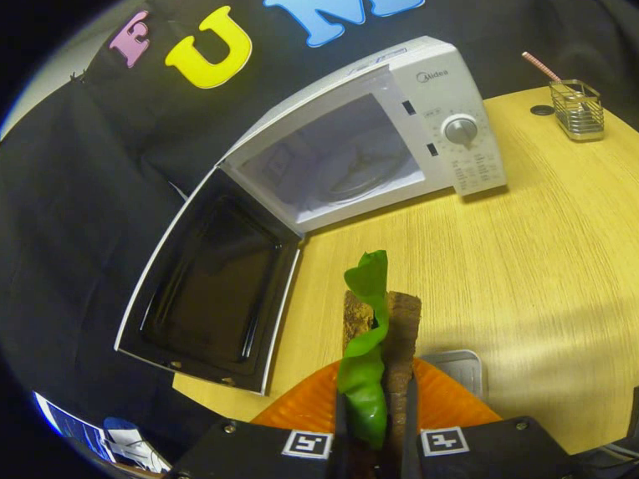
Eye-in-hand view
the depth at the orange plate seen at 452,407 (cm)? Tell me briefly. Maybe 7.5 cm.
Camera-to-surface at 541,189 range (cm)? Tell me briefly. Maybe 27.9 cm.
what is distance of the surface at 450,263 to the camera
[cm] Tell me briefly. 31.5 cm from the camera.
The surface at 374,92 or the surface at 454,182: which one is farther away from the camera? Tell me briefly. The surface at 454,182 is the farther one.
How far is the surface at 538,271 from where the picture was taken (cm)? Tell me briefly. Close to 22.8 cm.
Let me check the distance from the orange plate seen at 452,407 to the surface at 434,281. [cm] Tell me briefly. Looks like 25.8 cm.
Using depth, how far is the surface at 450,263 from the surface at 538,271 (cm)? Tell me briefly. Roughly 11.4 cm in a straight line.
